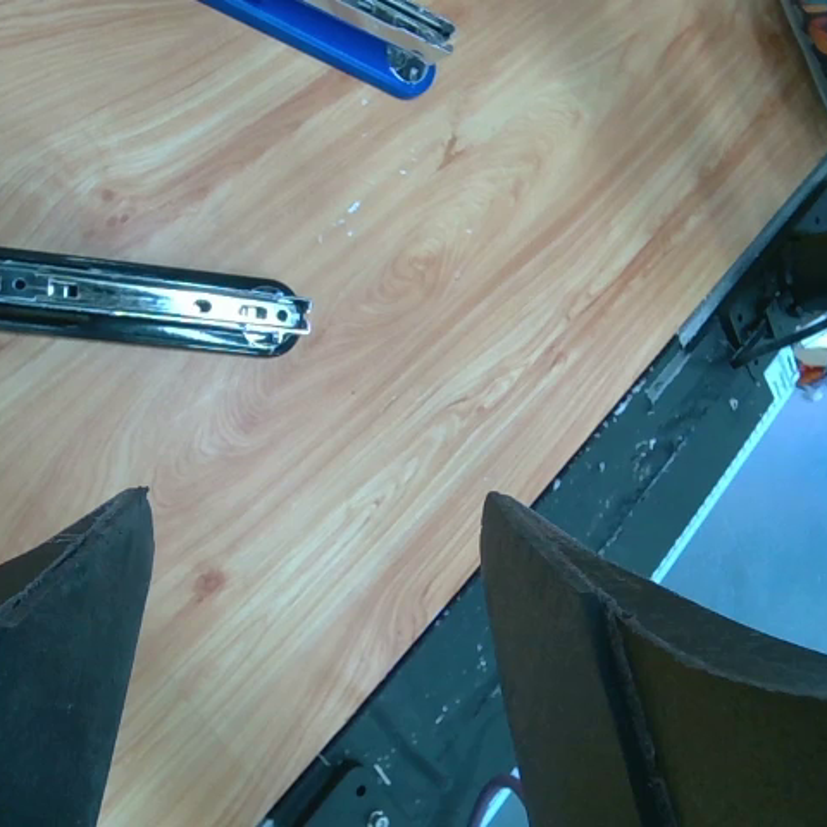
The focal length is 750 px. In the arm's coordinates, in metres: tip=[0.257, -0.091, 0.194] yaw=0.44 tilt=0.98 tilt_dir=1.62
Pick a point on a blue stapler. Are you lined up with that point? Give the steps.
Blue stapler: pixel (381, 38)
Going straight down, the gripper lands at: (91, 451)
Offset right in the picture ≈ 0.139 m
Offset up in the picture ≈ 0.205 m
Picture right, in the arm's axes = (cos(yaw), sin(yaw)) = (cos(0.44), sin(0.44)) = (0.905, 0.426)
Picture up, in the arm's axes = (-sin(yaw), cos(yaw)) = (-0.426, 0.905)
Move = offset right × picture right + offset up × picture up = 0.139 × (0.905, 0.426) + 0.205 × (-0.426, 0.905) = (0.038, 0.245) m
Target = tip + move = (0.257, -0.091) + (0.038, 0.245) = (0.295, 0.154) m
Length of the move = √(0.038² + 0.245²) = 0.248 m
Lined up (within 0.02 m)? 0.248 ≥ 0.02, so no
